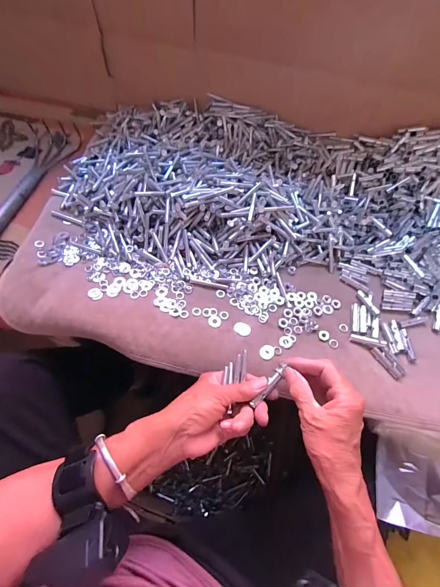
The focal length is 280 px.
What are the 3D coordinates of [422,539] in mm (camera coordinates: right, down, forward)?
(310, 376, 429)

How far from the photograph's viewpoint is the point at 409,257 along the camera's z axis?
43.6 cm

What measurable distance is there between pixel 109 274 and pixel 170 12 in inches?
21.16

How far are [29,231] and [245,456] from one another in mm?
578

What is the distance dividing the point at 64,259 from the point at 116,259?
0.253ft

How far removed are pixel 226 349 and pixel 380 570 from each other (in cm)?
24.3

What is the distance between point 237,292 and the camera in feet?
1.362

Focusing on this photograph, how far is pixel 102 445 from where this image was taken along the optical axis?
268mm

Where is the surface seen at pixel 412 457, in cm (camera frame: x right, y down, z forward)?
(25.4, 21.8, 37.2)

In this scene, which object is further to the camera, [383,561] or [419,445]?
[419,445]

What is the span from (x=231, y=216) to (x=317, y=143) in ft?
0.963

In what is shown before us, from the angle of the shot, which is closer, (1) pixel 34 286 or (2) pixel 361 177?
(1) pixel 34 286

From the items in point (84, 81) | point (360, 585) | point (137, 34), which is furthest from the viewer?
point (84, 81)

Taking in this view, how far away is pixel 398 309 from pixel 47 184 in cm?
61.5

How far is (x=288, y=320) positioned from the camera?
40.0 cm

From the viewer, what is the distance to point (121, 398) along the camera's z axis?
66.7cm

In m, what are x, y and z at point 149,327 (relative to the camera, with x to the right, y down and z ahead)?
(-0.095, 0.046, 0.380)

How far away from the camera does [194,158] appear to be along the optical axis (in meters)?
0.478

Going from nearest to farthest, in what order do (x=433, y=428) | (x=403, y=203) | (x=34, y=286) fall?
(x=433, y=428) < (x=34, y=286) < (x=403, y=203)

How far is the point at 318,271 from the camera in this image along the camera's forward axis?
44.9cm

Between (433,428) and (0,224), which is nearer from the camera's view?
(433,428)

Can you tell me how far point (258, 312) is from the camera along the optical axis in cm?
40.2

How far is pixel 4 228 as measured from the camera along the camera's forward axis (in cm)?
43.0
